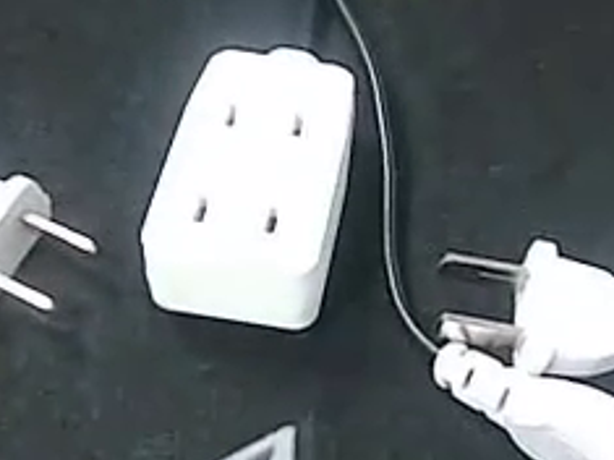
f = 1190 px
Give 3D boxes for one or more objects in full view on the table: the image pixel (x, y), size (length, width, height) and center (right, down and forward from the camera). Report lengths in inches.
white plastic adapter: [241, 223]; [2.0, 1.2, 0.9]; [-0.3, -0.3, 8.3] in

